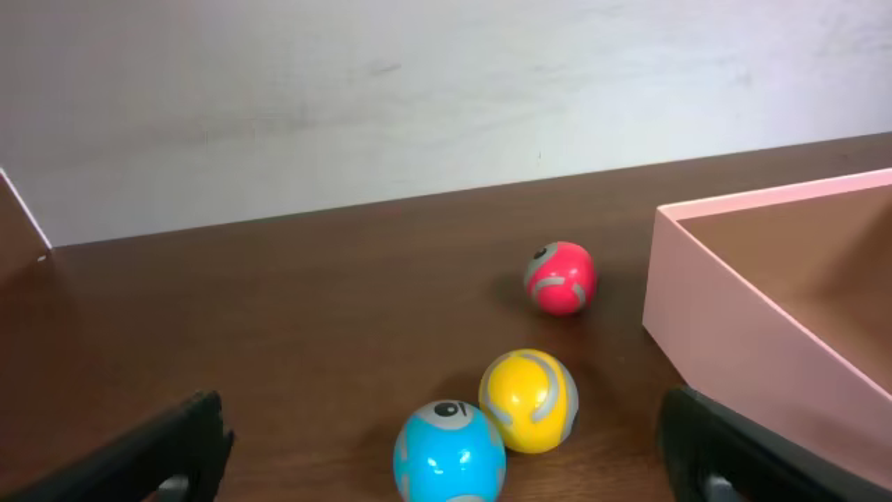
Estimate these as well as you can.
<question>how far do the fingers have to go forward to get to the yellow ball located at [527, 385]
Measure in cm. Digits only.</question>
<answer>12.1</answer>
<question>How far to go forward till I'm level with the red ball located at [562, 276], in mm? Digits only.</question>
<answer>233</answer>
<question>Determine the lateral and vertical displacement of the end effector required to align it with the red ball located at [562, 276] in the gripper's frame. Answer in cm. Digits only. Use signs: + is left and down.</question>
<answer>[-8.8, 9.8]</answer>
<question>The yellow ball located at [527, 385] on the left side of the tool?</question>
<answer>nope</answer>
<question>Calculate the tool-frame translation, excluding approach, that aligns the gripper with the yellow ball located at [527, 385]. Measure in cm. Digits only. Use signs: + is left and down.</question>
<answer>[-4.4, 10.4]</answer>
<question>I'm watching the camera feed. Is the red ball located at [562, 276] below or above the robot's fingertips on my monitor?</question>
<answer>above</answer>
